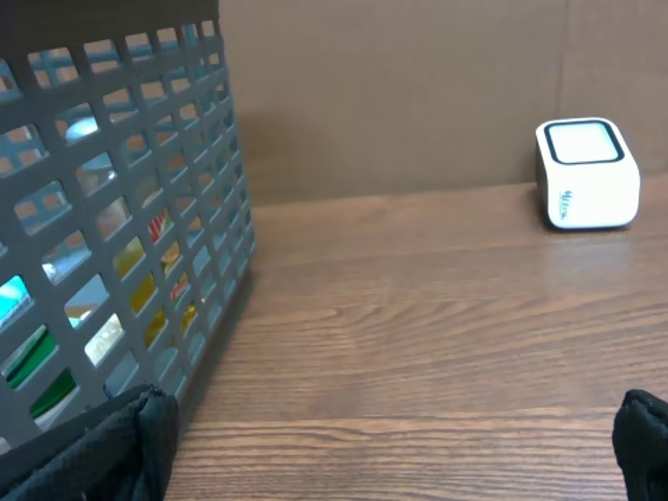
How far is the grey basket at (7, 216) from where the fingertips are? 6.1 inches
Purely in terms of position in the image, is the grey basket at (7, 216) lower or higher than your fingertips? higher
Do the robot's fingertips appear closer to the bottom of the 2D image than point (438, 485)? no
